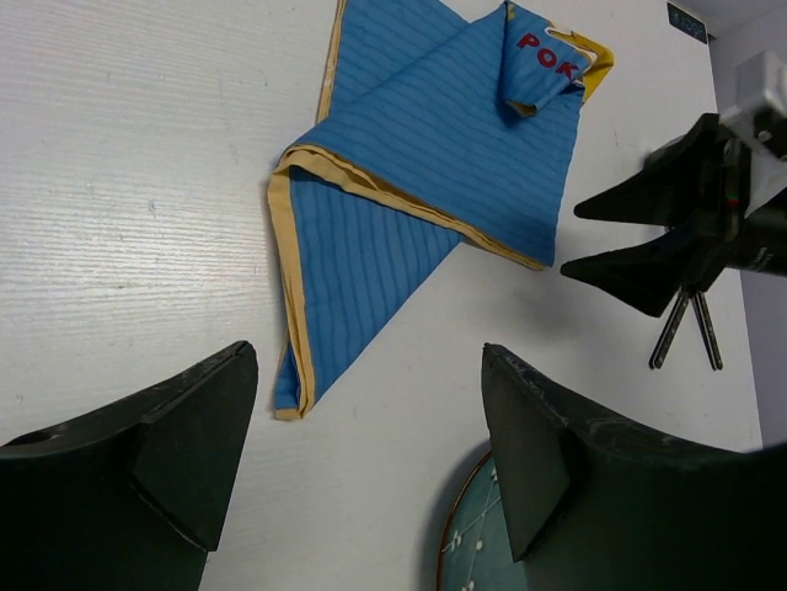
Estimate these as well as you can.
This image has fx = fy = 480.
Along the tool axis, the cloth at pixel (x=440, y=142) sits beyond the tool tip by 28 centimeters.
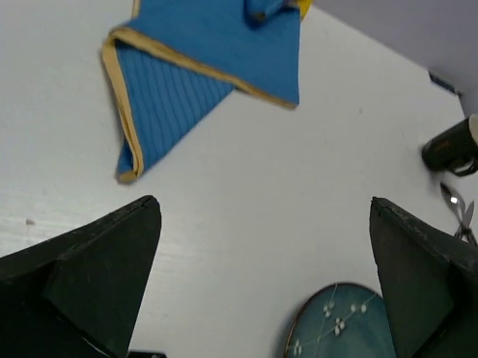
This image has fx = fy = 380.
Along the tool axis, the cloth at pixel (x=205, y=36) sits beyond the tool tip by 39 centimeters.
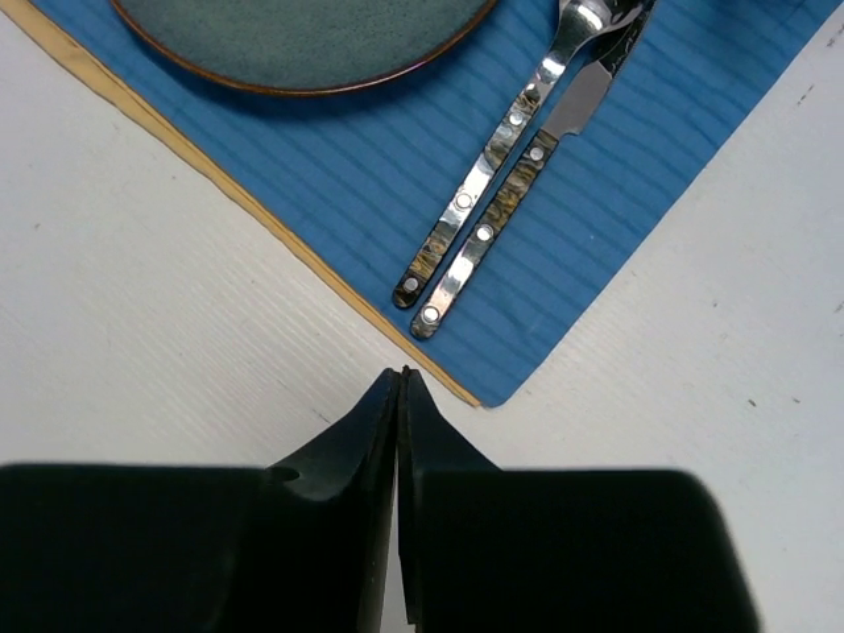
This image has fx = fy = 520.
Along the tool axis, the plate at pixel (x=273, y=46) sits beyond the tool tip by 17 centimeters.
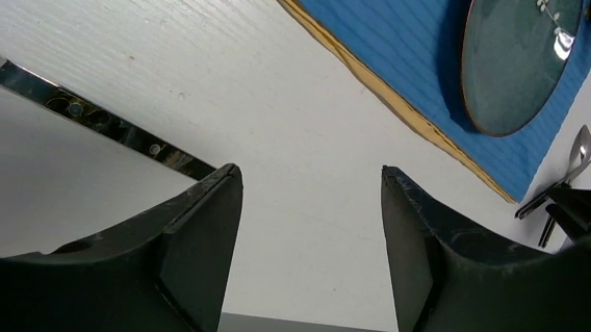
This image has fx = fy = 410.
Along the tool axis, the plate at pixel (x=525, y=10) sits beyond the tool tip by 28 centimeters.
